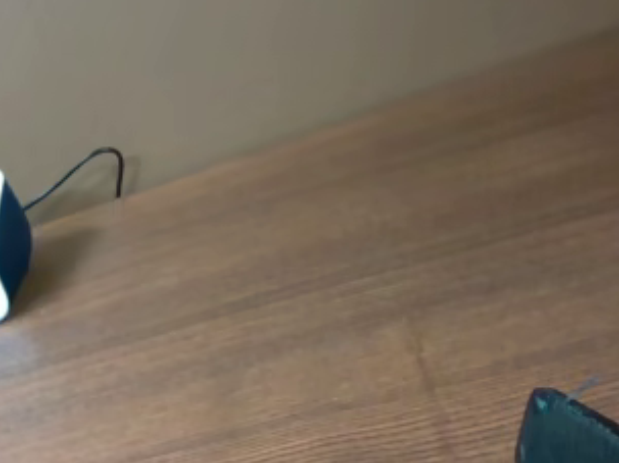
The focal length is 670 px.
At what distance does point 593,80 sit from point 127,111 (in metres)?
0.393

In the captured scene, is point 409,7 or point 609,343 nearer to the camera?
point 609,343

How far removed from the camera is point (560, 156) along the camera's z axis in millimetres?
478

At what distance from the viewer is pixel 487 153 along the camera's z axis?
0.503m

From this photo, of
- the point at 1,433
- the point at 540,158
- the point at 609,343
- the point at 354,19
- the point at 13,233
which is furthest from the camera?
the point at 354,19

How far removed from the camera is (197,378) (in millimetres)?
387

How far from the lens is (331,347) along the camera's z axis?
381mm

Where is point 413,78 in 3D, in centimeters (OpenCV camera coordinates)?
(9.3, -14.2, 62.4)

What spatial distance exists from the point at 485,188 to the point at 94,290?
293 mm

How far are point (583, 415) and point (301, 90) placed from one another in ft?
1.795

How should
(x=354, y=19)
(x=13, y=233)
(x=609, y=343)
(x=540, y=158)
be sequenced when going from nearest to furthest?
(x=609, y=343), (x=540, y=158), (x=13, y=233), (x=354, y=19)

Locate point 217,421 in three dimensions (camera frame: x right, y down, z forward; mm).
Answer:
(-50, 100, 355)

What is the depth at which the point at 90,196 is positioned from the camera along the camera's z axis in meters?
0.637

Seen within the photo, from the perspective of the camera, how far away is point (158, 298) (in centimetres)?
46.4

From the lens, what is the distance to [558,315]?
1.175 feet

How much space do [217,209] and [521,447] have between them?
0.462 meters

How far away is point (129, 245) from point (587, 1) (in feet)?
1.484

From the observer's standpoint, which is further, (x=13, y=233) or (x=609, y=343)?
(x=13, y=233)

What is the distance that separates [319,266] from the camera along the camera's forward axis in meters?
0.445

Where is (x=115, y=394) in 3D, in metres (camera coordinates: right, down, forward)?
(-0.117, 0.098, 0.393)

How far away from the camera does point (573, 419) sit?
0.299ft

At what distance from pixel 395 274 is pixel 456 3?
0.297m

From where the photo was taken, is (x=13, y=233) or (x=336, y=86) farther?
(x=336, y=86)
